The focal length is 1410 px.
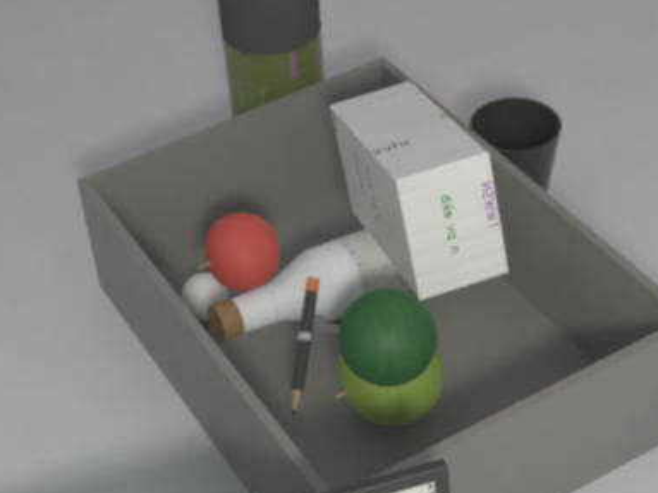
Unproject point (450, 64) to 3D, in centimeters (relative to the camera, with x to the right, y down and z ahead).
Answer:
(12.4, -18.6, 145.3)

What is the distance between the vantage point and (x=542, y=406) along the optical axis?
0.954m

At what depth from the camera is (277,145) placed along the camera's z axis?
1241mm

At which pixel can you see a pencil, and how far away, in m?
[304, 340], 1.086 m

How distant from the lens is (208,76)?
1.463m

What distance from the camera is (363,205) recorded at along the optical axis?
3.639 ft

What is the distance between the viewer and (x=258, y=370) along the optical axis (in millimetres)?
1145

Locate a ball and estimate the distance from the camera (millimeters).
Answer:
[203, 294], 1164 millimeters

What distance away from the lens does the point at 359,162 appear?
3.513ft

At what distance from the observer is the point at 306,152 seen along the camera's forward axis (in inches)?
49.80

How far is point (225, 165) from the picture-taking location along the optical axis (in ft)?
4.009
